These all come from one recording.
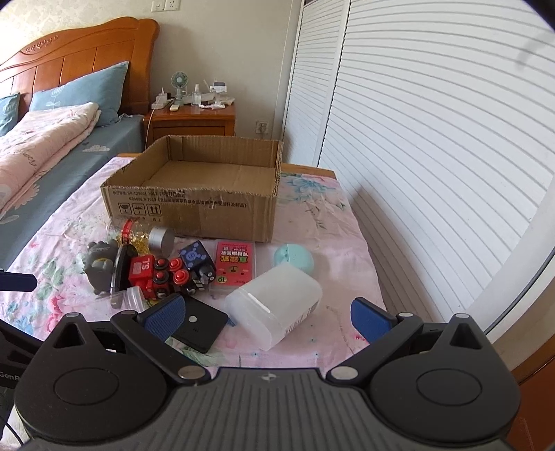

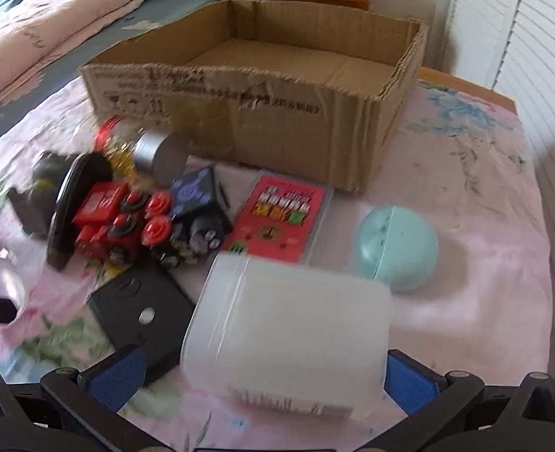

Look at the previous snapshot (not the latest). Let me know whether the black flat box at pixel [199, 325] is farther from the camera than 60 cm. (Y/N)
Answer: N
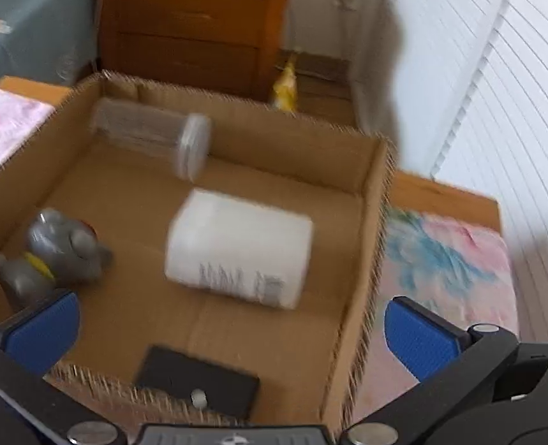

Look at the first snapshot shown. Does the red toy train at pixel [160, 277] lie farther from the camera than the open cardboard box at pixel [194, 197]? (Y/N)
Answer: N
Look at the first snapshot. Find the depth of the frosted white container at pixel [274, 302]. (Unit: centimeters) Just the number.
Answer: 24.0
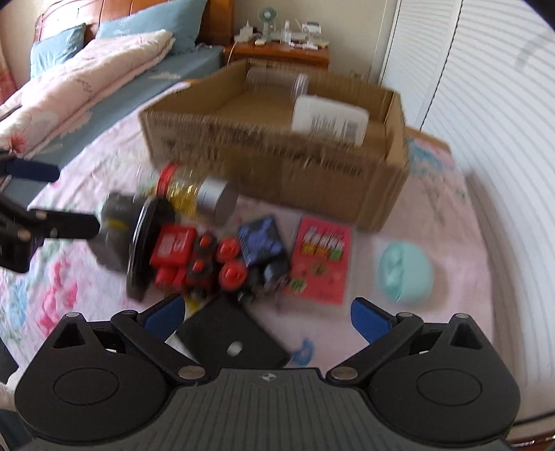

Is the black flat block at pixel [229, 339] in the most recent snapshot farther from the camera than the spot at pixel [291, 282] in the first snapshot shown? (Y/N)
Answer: N
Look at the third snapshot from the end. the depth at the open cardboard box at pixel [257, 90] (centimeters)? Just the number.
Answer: 22.1
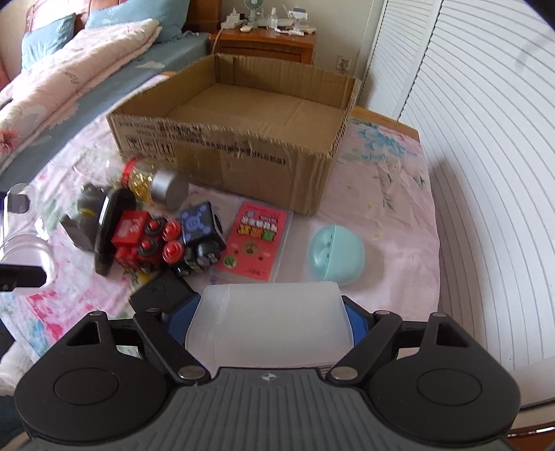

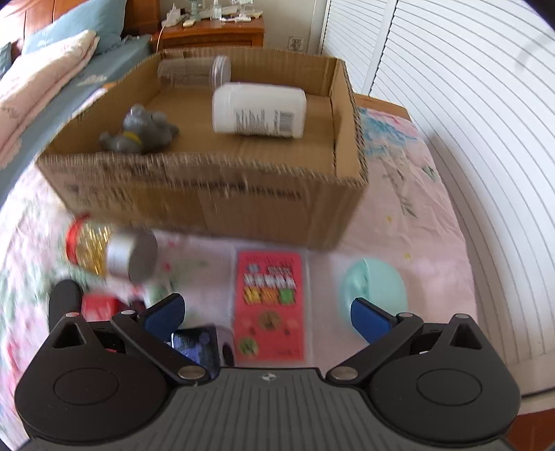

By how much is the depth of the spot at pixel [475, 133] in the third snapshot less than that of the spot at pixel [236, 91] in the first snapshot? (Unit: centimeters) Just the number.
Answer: 74.0
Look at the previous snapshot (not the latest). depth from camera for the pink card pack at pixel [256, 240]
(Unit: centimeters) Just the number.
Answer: 23.1
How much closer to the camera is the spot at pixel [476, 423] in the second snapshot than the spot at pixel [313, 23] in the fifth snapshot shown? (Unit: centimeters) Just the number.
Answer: 97.8
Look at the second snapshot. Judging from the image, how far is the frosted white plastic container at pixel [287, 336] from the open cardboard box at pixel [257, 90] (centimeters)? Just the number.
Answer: 15.4
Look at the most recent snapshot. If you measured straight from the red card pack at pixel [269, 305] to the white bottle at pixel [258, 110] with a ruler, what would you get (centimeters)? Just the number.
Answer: 16.3
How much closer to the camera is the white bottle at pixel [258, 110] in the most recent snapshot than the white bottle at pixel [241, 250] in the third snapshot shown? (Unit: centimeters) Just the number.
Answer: 7.6
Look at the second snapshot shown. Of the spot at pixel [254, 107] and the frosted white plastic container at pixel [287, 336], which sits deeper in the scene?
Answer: spot at pixel [254, 107]
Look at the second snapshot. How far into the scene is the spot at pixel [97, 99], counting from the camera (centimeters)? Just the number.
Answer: 28.4
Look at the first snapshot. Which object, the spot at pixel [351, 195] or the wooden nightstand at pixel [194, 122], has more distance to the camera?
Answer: wooden nightstand at pixel [194, 122]
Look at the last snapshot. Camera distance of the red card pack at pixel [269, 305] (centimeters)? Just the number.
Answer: 16.6
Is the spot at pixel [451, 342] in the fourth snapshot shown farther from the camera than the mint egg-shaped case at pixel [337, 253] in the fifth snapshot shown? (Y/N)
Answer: N
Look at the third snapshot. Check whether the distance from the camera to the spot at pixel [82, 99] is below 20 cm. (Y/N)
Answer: N
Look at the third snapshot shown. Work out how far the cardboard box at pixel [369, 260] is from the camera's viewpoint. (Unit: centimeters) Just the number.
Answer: 28.5
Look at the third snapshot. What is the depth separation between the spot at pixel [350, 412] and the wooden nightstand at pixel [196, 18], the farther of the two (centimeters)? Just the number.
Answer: 86.9
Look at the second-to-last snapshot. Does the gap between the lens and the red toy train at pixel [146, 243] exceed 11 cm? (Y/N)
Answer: Y
